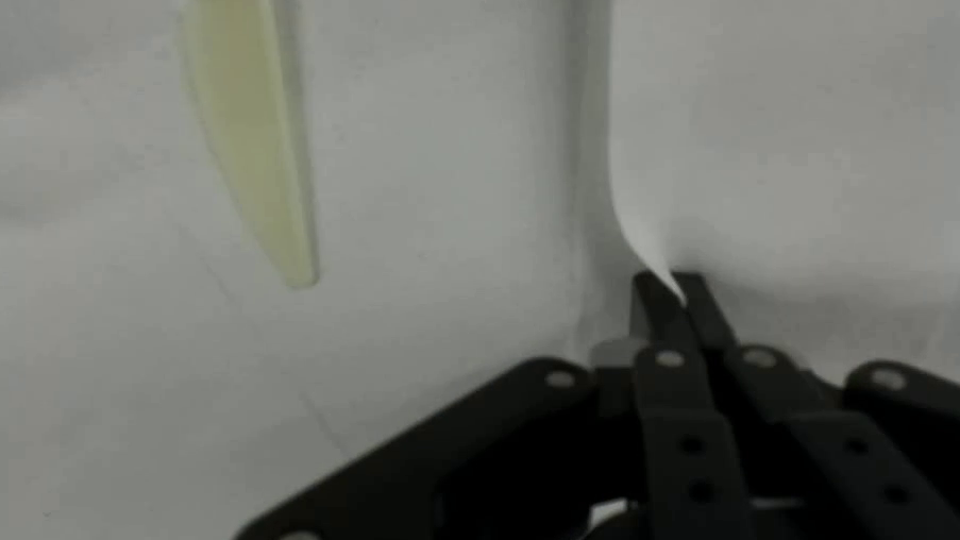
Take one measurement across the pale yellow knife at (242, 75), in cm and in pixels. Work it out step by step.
Real size ≈ 2.0 cm
Edge pixels: (190, 84), (294, 68)
Size in pixels = √((294 − 190)² + (84 − 68)²) = 105 px
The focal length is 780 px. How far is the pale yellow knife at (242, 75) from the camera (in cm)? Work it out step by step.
Distance from the camera = focal length × real size / size in pixels = 780 × 2.0 / 105 = 14.9 cm
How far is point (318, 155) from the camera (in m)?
0.157
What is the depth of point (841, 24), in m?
0.140
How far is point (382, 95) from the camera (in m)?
0.149
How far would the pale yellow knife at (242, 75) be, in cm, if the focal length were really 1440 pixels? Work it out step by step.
Distance from the camera = focal length × real size / size in pixels = 1440 × 2.0 / 105 = 27.4 cm
